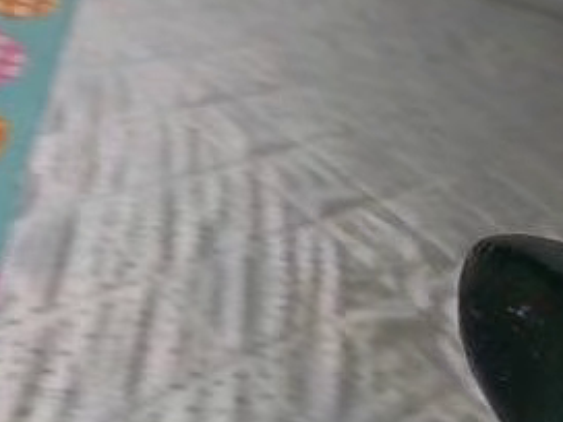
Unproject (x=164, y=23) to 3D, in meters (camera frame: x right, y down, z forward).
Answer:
(-0.137, -0.221, 0.983)

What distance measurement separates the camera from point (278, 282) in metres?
0.662

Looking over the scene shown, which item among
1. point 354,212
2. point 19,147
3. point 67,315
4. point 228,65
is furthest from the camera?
point 228,65

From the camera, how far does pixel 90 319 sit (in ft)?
1.828

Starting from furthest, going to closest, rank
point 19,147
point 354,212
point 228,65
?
point 228,65 > point 354,212 > point 19,147

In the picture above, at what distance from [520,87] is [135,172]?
2.199 feet

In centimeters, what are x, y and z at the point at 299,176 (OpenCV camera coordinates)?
(1.5, -3.2, 80.3)

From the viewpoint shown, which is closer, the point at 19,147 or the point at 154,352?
the point at 154,352

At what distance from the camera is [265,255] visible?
684 mm

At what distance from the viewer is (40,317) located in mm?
540

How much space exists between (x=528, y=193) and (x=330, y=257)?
0.319 meters

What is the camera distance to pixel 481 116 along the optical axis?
3.507ft

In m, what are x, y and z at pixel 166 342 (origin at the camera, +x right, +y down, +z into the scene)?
(-0.078, 0.089, 0.565)

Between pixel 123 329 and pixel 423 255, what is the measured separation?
1.022 feet

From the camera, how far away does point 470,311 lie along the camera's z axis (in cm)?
10.5

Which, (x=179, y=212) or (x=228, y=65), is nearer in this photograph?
(x=179, y=212)

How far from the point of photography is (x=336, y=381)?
1.954 ft

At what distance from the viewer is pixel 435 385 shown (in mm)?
631

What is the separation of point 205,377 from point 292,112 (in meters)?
0.419

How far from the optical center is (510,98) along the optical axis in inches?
45.54

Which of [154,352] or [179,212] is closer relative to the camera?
[154,352]

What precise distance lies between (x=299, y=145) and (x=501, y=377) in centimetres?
75.8

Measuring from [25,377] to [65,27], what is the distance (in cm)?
49.7
